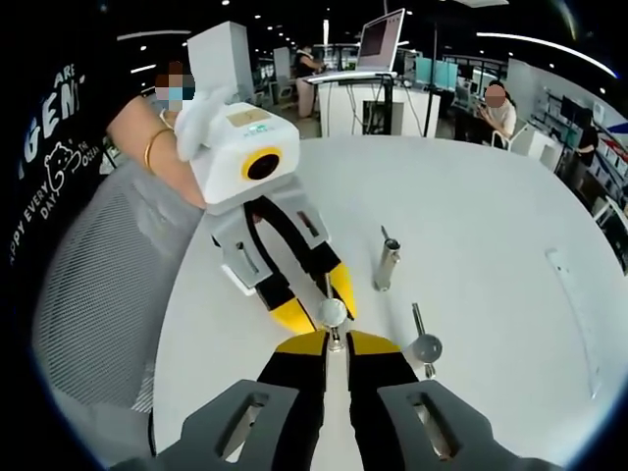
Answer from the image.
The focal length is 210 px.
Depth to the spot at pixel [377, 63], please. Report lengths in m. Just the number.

0.488

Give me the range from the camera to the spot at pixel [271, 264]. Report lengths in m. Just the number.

0.148

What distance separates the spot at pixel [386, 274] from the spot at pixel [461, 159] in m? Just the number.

0.435

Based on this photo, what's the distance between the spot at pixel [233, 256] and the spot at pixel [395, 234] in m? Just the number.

0.195

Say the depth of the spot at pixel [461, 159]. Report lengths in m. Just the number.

0.415

